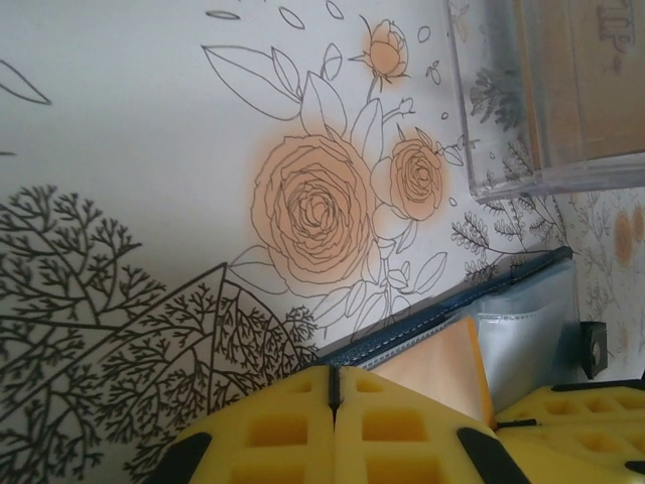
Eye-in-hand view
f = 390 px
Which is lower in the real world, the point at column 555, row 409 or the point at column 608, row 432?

the point at column 555, row 409

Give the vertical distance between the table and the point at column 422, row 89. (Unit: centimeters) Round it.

0cm

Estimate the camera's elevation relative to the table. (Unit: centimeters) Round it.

8cm

